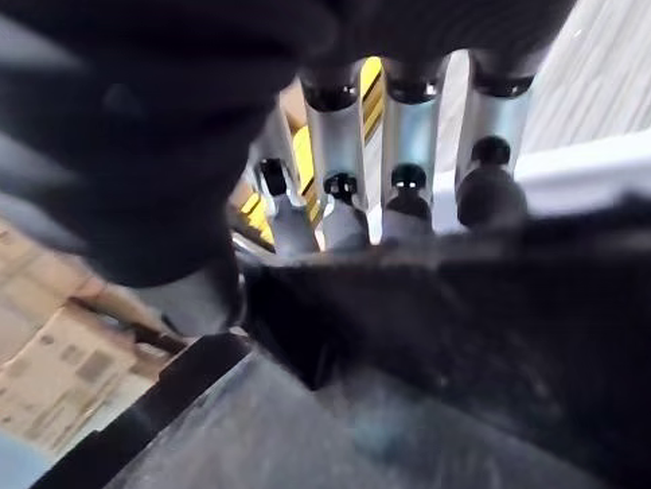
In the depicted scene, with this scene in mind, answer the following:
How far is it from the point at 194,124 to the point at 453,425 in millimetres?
86

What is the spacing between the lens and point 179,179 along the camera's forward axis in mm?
66

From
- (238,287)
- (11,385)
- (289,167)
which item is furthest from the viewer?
(11,385)

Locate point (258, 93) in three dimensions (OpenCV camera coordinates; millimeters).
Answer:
(-10, -22, 64)

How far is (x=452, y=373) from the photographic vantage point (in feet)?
0.298

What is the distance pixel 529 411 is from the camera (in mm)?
80

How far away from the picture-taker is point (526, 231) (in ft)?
0.203

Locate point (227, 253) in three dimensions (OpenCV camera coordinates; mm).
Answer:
(-20, 2, 88)

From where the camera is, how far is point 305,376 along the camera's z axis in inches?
5.03

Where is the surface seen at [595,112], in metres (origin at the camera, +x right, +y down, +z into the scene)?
(0.578, -0.283, 0.915)

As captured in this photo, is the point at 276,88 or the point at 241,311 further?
the point at 241,311

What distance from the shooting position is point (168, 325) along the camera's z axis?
0.096m

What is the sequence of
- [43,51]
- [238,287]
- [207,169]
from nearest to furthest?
[43,51] < [207,169] < [238,287]

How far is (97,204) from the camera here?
0.063 meters

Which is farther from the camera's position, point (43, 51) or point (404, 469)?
point (404, 469)

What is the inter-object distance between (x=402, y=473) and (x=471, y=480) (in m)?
0.021

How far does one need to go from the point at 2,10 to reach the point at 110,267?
41 mm

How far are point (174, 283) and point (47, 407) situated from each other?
4.685 feet

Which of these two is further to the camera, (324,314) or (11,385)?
(11,385)

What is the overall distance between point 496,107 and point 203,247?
0.083m

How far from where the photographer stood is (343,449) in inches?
4.69

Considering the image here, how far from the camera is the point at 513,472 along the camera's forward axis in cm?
8.6

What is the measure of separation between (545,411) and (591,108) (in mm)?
1064
